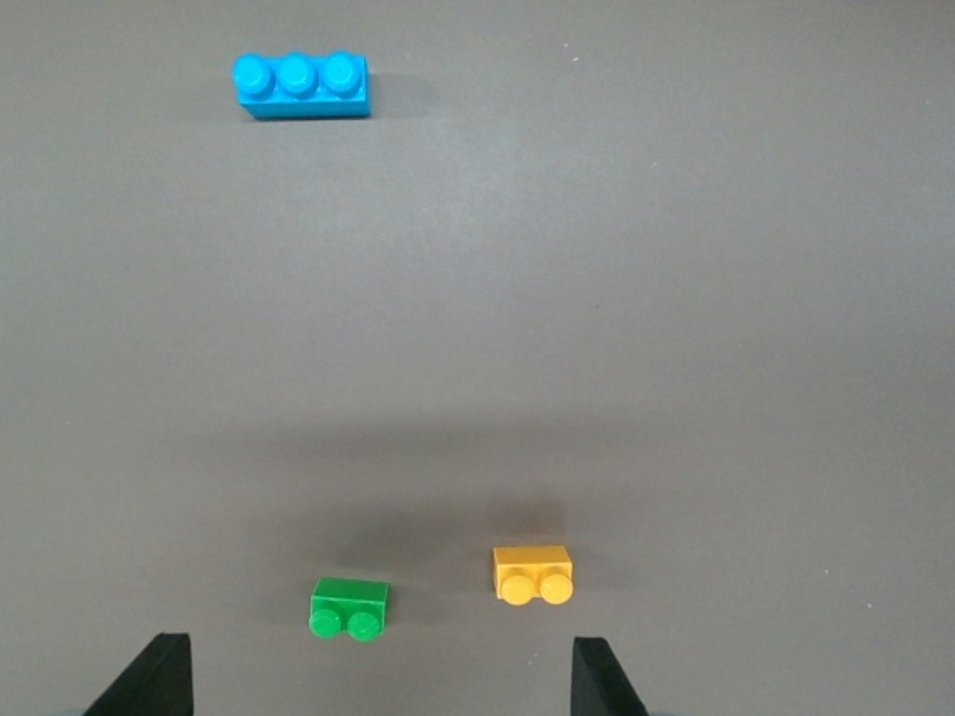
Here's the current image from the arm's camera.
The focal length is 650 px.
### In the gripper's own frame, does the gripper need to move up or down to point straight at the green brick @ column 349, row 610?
down

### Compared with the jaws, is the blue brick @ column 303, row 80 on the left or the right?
left

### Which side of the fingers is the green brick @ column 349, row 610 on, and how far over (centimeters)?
5.3 to the left

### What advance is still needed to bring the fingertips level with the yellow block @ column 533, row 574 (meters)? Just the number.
0.357

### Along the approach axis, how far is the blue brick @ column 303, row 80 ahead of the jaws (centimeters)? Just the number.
31.4

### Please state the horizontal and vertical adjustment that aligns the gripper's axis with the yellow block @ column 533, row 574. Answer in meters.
0.097 to the right; 0.106 down

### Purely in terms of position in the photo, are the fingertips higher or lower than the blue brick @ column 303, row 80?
Lower

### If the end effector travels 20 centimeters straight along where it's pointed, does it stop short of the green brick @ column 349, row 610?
Yes

